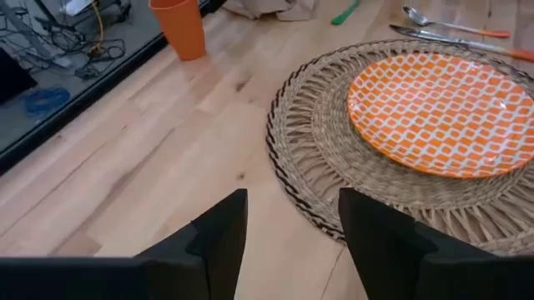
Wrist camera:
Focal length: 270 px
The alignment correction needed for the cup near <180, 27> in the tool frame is 6.4 inches left and 4.0 inches up.
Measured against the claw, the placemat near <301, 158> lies right.
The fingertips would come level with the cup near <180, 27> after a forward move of 16.0 inches.
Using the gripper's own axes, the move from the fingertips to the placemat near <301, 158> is 1.1 inches right, 2.6 inches down and 8.5 inches forward.
